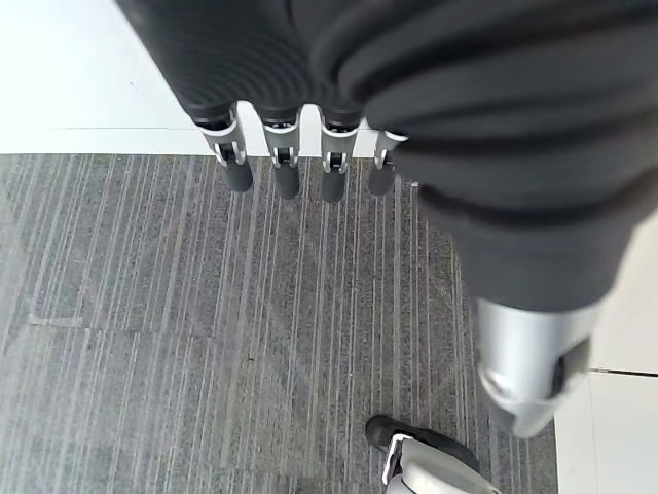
**I'm checking: point (563, 412) further than 830 millimeters from the camera?**
No.

**I'm checking: point (36, 275) further than 2000 millimeters from the camera?**
No.

**I'm checking: point (25, 287) further than 1200 millimeters from the camera?**
No.

**I'm checking: point (472, 270) further than 50 millimeters from the camera?**
Yes.

**I'm checking: point (411, 392) further than 400 millimeters from the camera?**
Yes.

**I'm checking: point (271, 400) further than 300 millimeters from the camera?**
Yes.

**What is the depth value of point (619, 312)? Reply in plain English.**
I'd say 417 millimeters.

